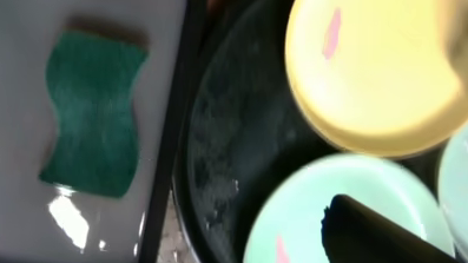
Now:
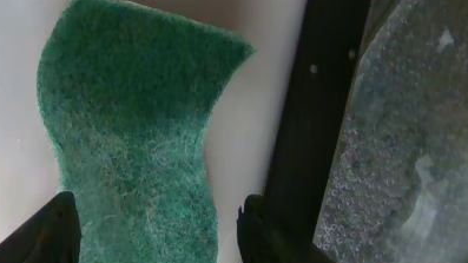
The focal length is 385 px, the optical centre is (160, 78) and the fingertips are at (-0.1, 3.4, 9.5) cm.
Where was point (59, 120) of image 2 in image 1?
[57, 93]
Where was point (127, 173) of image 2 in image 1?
[91, 117]
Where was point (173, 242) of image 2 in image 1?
[116, 150]
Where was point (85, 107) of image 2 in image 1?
[70, 86]
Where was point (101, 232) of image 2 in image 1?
[80, 147]
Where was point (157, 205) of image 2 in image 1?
[107, 133]
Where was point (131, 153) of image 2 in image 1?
[93, 108]
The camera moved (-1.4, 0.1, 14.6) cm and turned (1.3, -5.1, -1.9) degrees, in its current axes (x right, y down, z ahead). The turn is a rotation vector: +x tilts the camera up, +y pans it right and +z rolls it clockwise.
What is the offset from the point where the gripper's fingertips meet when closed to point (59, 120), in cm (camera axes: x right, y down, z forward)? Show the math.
Same point in image 1: (57, 93)
Lens distortion: small
Without the rotation = (57, 93) rotated by (-1.3, 5.1, 1.9) degrees = (92, 99)
Shift in x = 92 - 59 = 33 px
Pixels from centre = 92 - 160 = -68 px
Depth = (focal length * move right - pixels from centre * move ahead) / shift = (385 * (-1.4) - (-68) * 14.6) / 33 = (-539 - (-992.8)) / 33 = 453.8 / 33 = 13.8 cm
Right of the camera = (x - centre x) * depth / focal length = (59 - 160) * 13.8 / 385 = -3.6 cm
Down from the camera = (y - centre y) * depth / focal length = (120 - 78) * 13.8 / 385 = 1.5 cm
Offset = (right, down, depth) - fingertips = (-3.6, 1.5, 13.8) - (-0.1, 3.4, 9.5) = (-3.5, -1.9, 4.3) cm
Between the fingers? no
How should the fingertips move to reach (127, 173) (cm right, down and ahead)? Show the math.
Same point in image 1: (91, 117)
Lens distortion: small
Without the rotation = (91, 117) rotated by (-1.3, 5.1, 1.9) degrees = (124, 124)
Shift in y = 124 - 173 = -49 px
Pixels from centre = 124 - 78 = 46 px
Depth = (focal length * move down - pixels from centre * move ahead) / shift = (385 * 0.1 - 46 * 14.6) / (-49) = (38.5 - 671.6) / (-49) = -633.1 / (-49) = 12.9 cm
Right of the camera = (x - centre x) * depth / focal length = (127 - 160) * 12.9 / 385 = -1.1 cm
Down from the camera = (y - centre y) * depth / focal length = (173 - 78) * 12.9 / 385 = 3.2 cm
Offset = (right, down, depth) - fingertips = (-1.1, 3.2, 12.9) - (-0.1, 3.4, 9.5) = (-1.0, -0.2, 3.4) cm
Between the fingers? no
